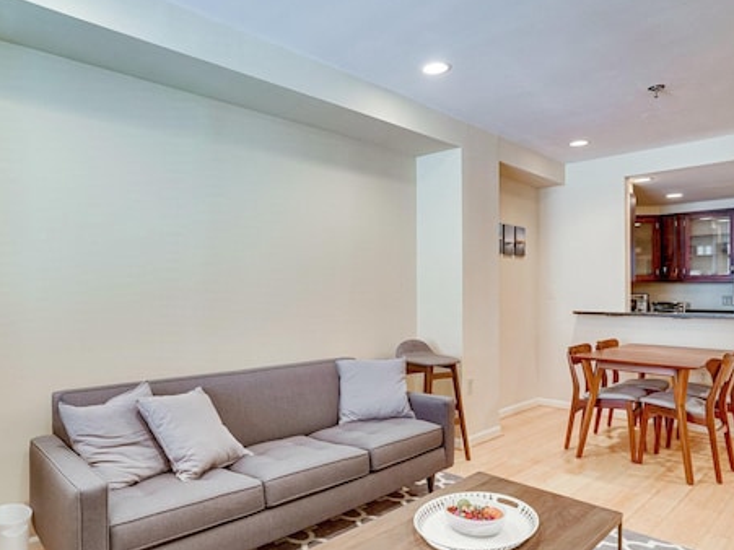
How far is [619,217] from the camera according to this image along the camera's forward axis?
5.52m

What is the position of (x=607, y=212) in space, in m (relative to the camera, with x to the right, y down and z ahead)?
(2.44, -0.63, 5.60)

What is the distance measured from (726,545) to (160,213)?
346 cm

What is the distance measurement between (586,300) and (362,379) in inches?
129

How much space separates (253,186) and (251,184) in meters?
0.02

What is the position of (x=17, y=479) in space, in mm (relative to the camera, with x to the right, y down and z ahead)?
(-1662, 969, 2292)

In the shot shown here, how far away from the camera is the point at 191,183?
9.92 feet

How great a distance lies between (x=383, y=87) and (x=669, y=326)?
3.61 meters

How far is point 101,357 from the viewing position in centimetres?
260

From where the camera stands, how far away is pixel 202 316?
304 cm

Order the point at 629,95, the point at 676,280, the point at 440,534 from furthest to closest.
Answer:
the point at 676,280 > the point at 629,95 > the point at 440,534

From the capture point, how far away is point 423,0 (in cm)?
261

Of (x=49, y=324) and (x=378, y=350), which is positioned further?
(x=378, y=350)

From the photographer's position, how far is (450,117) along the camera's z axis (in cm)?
423

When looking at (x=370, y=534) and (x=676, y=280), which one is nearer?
(x=370, y=534)

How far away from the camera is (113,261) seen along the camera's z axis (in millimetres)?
2662

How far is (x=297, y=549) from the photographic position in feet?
8.32

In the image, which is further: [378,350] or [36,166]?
[378,350]

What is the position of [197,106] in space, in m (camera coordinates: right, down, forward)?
(-1.02, -1.00, 3.08)

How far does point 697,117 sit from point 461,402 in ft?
9.50

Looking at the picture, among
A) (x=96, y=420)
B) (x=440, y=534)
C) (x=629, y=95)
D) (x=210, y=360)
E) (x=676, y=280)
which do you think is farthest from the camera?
(x=676, y=280)

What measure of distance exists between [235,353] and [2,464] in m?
1.35

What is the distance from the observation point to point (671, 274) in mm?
6975
